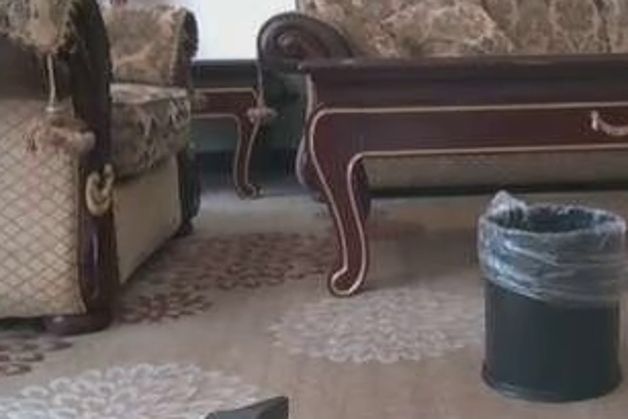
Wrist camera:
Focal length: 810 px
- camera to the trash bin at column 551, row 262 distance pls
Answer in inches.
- 46.1 in
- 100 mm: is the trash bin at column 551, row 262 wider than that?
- yep
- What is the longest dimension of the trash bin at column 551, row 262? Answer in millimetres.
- 319 mm
